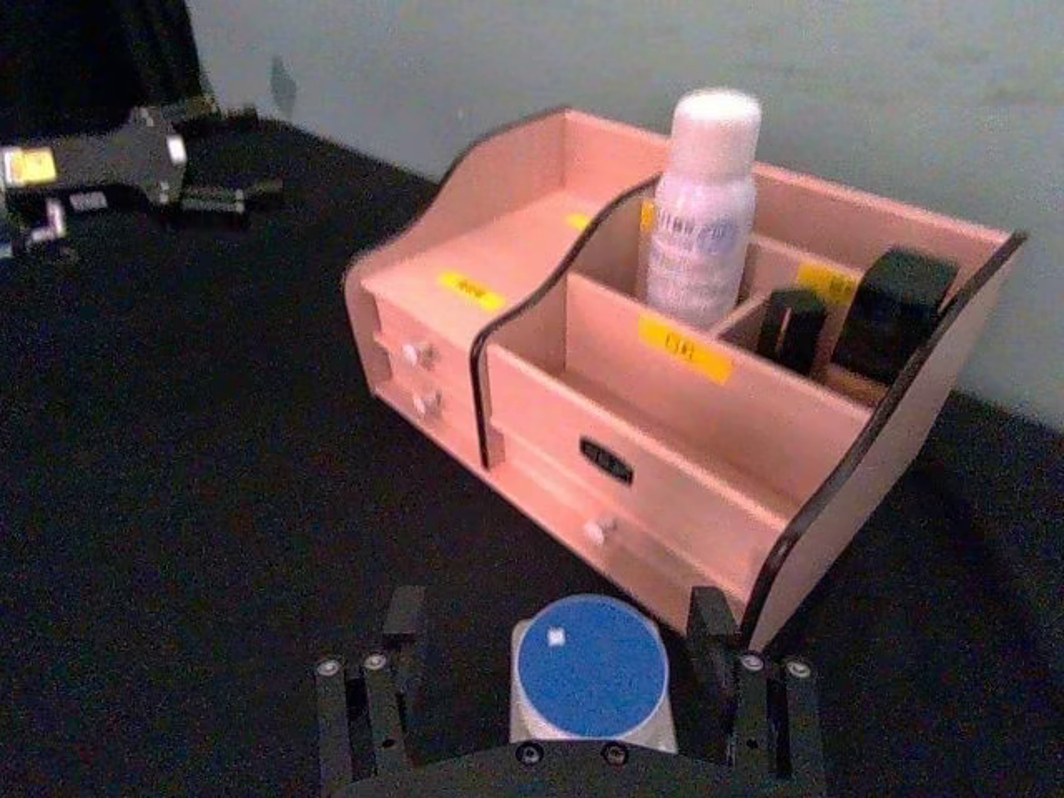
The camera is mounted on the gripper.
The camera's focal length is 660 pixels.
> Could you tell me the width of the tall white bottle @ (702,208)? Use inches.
1.7 inches
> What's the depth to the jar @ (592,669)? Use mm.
226 millimetres
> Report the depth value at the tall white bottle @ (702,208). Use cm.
27.5 centimetres
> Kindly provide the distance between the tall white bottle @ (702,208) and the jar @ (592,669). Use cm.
18.8 centimetres
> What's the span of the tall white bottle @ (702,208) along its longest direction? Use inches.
3.9 inches
